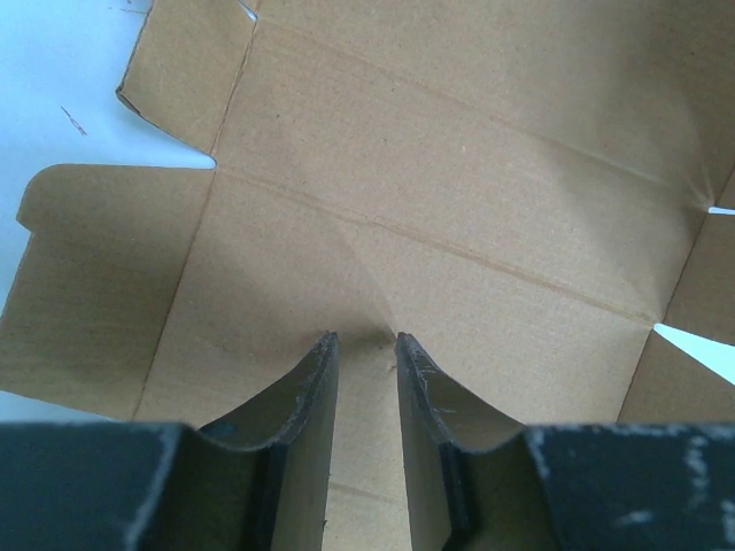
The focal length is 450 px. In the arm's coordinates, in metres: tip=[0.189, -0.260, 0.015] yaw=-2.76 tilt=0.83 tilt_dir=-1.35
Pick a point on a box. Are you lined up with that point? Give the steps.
Box: pixel (486, 178)
Spot straight below the gripper: (365, 339)
Error right in the picture ≈ 0.042 m
Error up in the picture ≈ 0.053 m
Picture right, in the arm's axes = (cos(yaw), sin(yaw)) = (cos(-2.76), sin(-2.76)) = (-0.928, -0.372)
Picture up, in the arm's axes = (-sin(yaw), cos(yaw)) = (0.372, -0.928)
Move = error right × picture right + error up × picture up = 0.042 × (-0.928, -0.372) + 0.053 × (0.372, -0.928) = (-0.019, -0.065) m
New position = tip + move = (0.189, -0.260) + (-0.019, -0.065) = (0.170, -0.325) m
Distance to move = √((-0.019)² + (-0.065)²) = 0.068 m
Lined up (within 0.02 m)? 0.068 ≥ 0.02, so no
